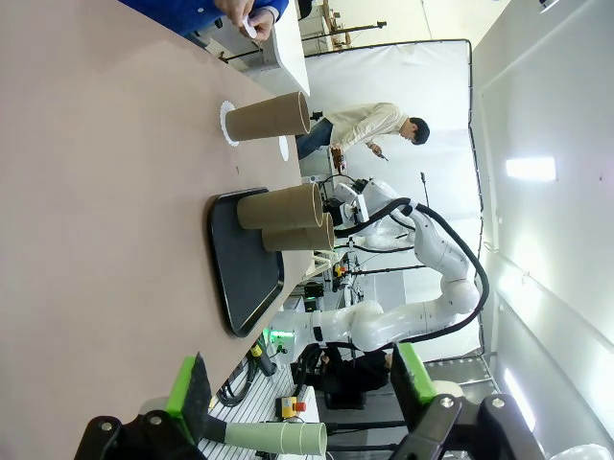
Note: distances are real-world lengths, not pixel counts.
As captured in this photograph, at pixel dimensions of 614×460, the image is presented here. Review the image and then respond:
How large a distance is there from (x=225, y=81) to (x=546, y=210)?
2.93 metres

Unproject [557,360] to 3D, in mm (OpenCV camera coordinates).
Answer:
(2140, 1075, 2250)

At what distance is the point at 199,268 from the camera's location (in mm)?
521

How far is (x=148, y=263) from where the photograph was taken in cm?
40.5

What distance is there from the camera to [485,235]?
3937mm

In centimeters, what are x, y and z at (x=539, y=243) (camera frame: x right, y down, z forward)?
(213.4, 9.3, 266.7)

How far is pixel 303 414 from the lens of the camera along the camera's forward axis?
1231mm

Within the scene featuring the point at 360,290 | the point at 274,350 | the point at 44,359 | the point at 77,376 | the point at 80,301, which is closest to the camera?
the point at 44,359

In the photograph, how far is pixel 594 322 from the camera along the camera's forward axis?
1.79 meters

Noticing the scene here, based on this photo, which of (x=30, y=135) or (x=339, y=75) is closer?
(x=30, y=135)

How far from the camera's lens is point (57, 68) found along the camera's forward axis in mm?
261

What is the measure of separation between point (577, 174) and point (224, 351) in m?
2.65

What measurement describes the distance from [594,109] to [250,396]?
8.405ft

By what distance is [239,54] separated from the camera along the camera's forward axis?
2701 mm

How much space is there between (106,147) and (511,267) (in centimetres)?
388.2

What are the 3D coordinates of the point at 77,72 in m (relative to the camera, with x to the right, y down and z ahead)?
(-0.244, -0.174, 0.290)

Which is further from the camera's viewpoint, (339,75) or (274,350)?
(339,75)

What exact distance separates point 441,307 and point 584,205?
6.117 feet

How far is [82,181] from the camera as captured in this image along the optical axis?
0.30 m

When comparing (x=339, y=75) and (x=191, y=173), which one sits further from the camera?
(x=339, y=75)

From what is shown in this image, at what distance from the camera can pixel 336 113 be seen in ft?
9.20

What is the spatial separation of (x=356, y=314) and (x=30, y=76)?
42.24 inches

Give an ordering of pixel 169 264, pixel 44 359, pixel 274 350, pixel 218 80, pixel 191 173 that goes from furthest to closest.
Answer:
pixel 274 350 → pixel 218 80 → pixel 191 173 → pixel 169 264 → pixel 44 359
